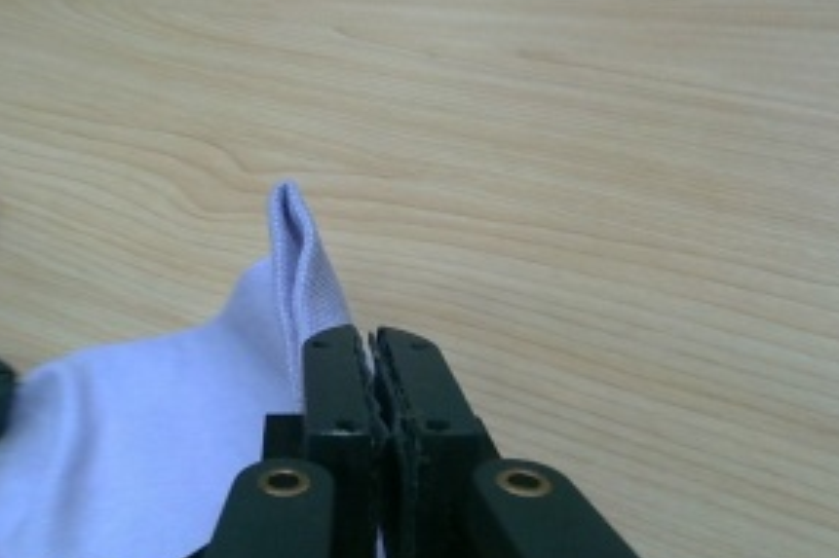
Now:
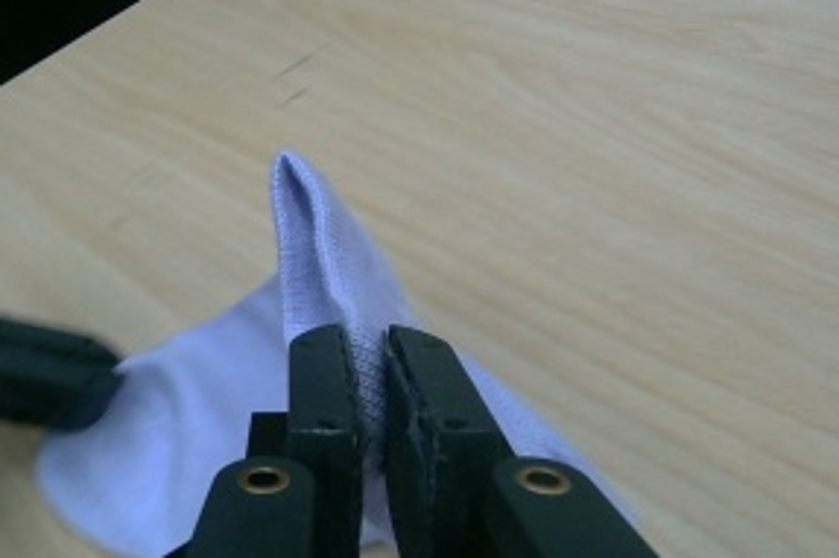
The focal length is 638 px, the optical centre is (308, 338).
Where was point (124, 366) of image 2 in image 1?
moved
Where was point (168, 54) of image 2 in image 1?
out of view
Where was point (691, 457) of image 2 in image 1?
[95, 158]
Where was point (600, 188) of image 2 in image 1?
[97, 54]
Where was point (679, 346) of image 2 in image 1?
[108, 115]
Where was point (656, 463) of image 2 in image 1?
[76, 165]
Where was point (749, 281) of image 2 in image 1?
[156, 79]
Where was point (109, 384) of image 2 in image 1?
moved
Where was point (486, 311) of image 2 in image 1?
[11, 125]
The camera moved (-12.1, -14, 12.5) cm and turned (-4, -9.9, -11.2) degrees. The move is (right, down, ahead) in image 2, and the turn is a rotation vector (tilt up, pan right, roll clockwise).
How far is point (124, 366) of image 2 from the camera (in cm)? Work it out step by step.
Match in image 1: it moved, so can't triangulate
Estimated depth ≈ 20.1 cm
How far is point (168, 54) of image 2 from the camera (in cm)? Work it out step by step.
Match in image 1: out of view, so can't triangulate
Estimated depth ≈ 33.8 cm
